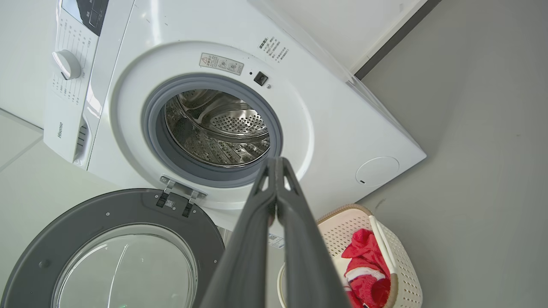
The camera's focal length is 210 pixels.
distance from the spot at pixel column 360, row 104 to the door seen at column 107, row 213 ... 25.4 inches
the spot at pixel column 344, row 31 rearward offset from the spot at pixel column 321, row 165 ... 12.9 inches
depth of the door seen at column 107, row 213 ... 20.0 inches
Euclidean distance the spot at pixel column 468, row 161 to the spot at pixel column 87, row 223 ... 35.9 inches
